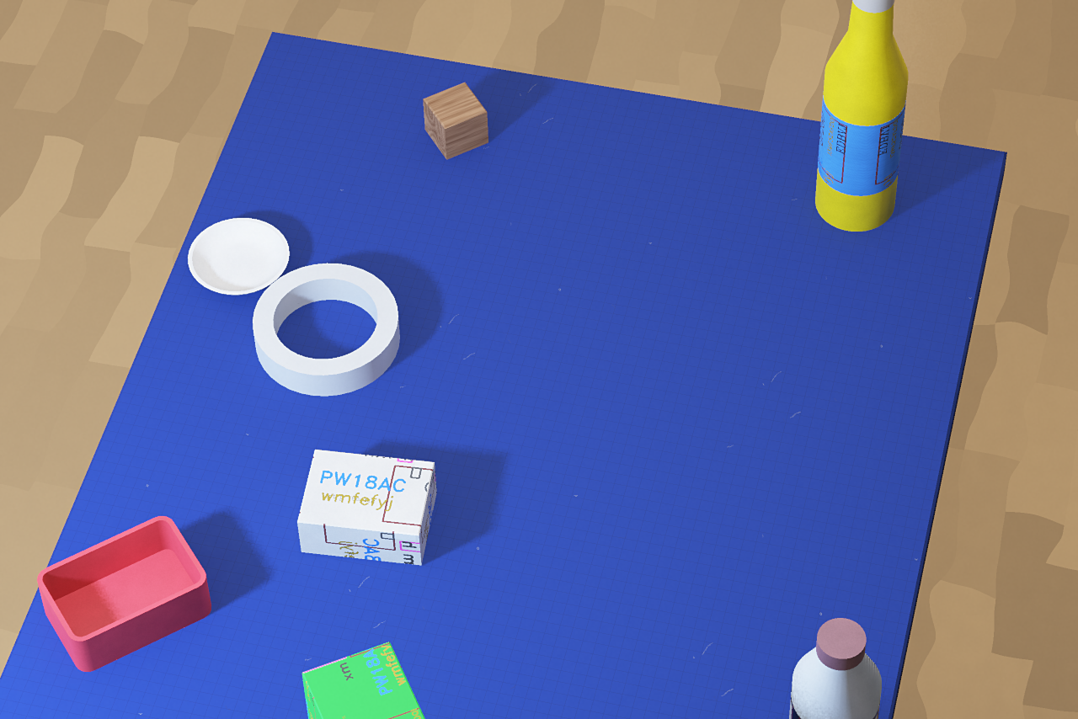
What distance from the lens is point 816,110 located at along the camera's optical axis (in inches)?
138.37

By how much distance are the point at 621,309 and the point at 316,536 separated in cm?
30.5

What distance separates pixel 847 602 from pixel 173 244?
4.882 feet

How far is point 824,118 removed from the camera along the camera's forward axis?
7.314ft

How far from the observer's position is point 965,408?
10.626 ft

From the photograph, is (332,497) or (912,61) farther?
(912,61)

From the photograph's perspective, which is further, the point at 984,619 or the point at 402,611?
the point at 984,619

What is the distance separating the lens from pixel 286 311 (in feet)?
7.370

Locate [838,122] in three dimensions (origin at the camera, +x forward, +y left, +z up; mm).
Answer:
(2211, -216, 171)

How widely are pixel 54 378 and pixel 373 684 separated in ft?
5.125

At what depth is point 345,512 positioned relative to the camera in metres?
2.093

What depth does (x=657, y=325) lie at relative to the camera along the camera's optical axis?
7.347ft

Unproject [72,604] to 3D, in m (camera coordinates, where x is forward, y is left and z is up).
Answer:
(2.090, 0.318, -0.168)

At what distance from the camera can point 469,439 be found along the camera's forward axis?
7.141 ft

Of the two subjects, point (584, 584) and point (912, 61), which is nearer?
point (584, 584)

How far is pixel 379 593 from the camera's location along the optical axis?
2.095m

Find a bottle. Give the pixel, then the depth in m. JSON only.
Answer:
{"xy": [836, 676], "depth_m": 1.879}

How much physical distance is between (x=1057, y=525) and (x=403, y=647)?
4.074 feet
